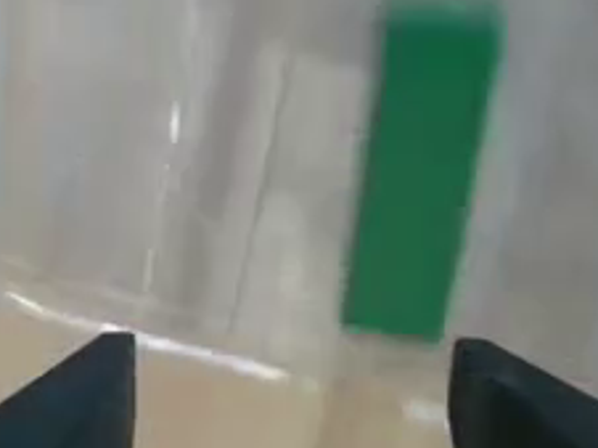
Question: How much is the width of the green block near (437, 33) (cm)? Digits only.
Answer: 2.6

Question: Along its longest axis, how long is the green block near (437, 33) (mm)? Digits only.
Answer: 84

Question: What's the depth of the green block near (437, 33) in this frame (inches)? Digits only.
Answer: 7.5

